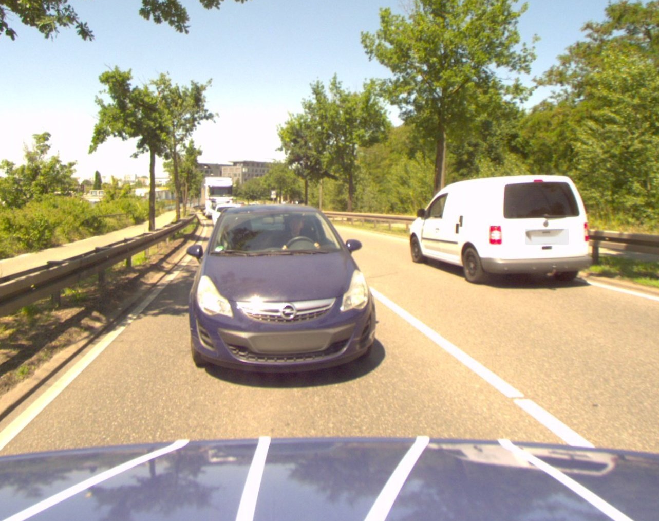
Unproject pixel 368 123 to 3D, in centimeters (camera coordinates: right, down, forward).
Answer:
(213, -838, 2818)

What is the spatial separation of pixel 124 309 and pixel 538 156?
33.0m

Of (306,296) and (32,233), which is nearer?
(306,296)

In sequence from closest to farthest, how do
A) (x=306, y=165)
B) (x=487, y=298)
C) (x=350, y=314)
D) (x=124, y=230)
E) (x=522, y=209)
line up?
(x=350, y=314)
(x=522, y=209)
(x=487, y=298)
(x=124, y=230)
(x=306, y=165)

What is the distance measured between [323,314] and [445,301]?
4283 mm

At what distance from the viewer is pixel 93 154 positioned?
14002mm

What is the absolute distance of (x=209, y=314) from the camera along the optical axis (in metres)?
3.79

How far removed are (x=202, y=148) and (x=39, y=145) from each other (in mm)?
18367

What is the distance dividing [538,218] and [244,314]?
4.53m

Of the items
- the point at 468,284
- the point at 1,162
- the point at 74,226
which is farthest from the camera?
the point at 1,162

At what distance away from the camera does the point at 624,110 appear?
19314 mm

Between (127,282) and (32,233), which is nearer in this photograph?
(127,282)

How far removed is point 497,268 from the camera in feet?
24.7

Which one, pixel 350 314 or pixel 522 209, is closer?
pixel 350 314

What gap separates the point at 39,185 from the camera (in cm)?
2028

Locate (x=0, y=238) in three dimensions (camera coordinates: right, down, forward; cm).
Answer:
(-852, -53, 1099)

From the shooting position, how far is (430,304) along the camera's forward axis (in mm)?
7530

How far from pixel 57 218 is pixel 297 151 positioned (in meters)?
25.8

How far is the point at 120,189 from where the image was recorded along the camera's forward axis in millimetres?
41626

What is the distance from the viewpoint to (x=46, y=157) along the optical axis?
2054cm

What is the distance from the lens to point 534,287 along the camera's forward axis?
675 centimetres

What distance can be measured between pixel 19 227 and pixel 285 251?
10221 mm

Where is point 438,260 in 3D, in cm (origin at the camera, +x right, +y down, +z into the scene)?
(207, -4, 978)
